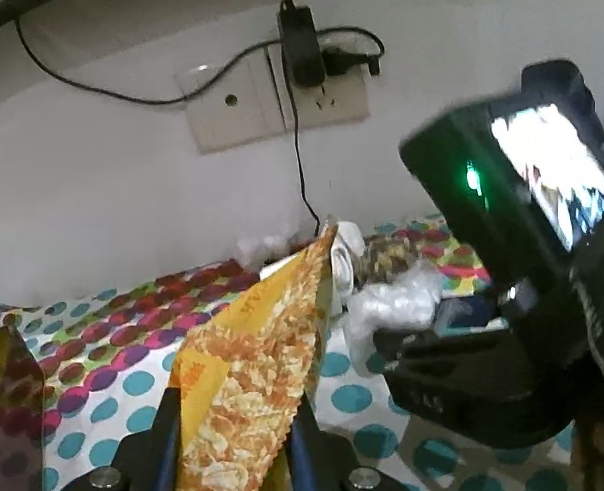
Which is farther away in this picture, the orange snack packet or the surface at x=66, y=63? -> the surface at x=66, y=63
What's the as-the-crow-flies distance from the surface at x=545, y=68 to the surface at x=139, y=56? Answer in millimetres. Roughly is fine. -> 413 mm
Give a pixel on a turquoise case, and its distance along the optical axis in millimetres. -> no turquoise case in view
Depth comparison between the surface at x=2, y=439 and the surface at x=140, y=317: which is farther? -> the surface at x=140, y=317
